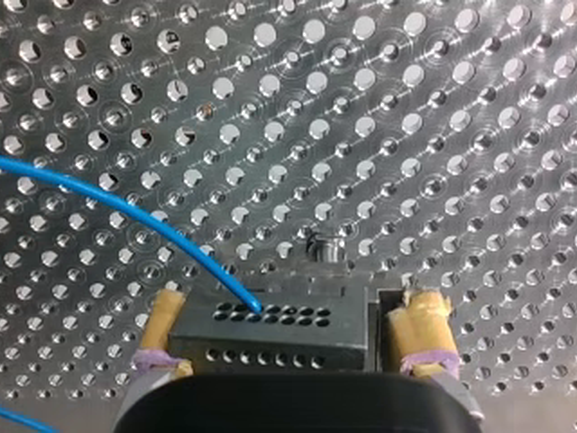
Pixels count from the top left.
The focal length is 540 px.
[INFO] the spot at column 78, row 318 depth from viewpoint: 29.0 cm
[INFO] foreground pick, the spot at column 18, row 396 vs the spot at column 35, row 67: the spot at column 35, row 67
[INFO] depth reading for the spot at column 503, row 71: 22.6 cm
